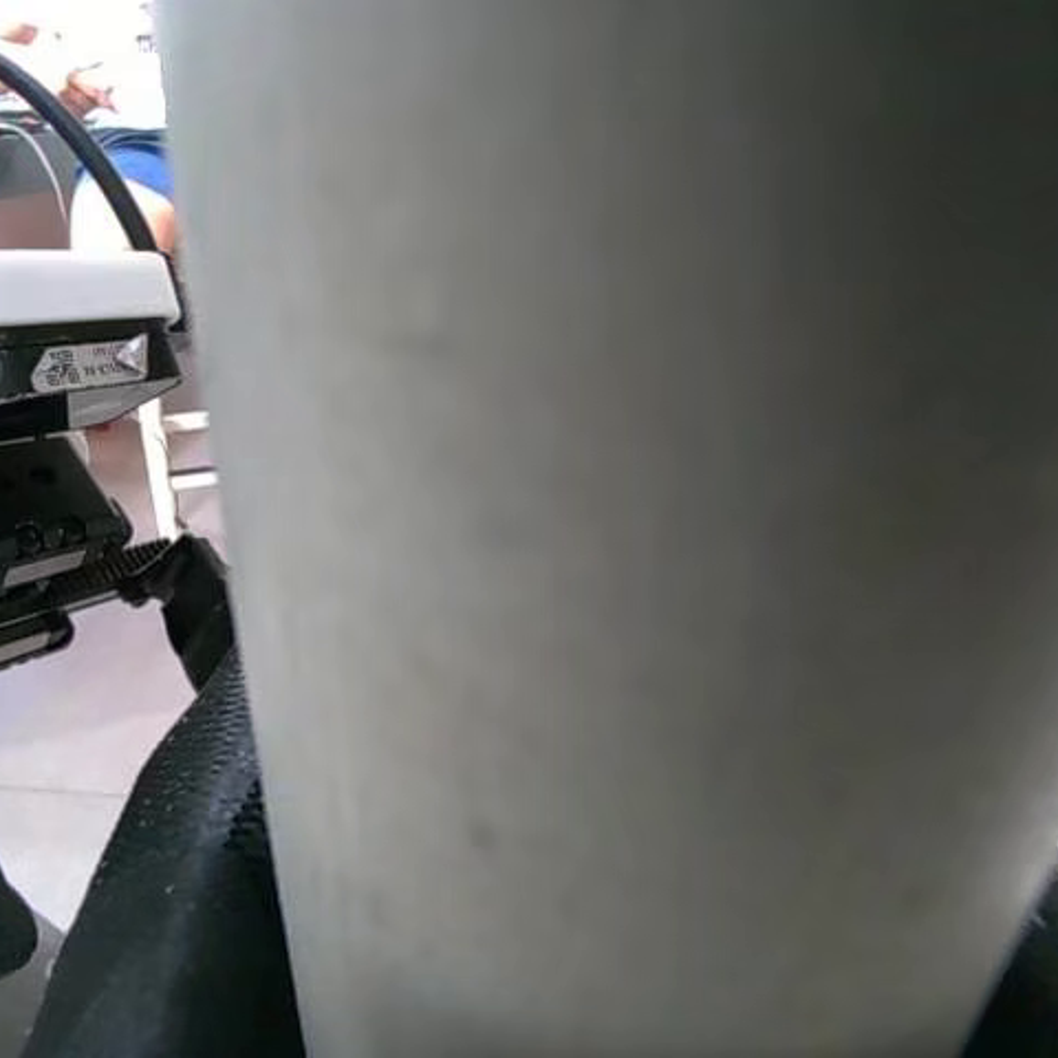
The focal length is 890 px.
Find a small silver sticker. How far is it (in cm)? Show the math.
Location: (87, 364)
Edge pixels: (32, 372), (146, 358)
Size in pixels = sqrt((146 - 32)^2 + (372 - 358)^2) = 115 px
Actual size: about 1.9 cm
Depth = focal length * actual size / size in pixels = 890 * 1.9 / 115 = 14.7 cm
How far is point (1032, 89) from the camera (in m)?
0.039
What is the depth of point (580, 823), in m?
0.056
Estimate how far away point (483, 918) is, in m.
0.060
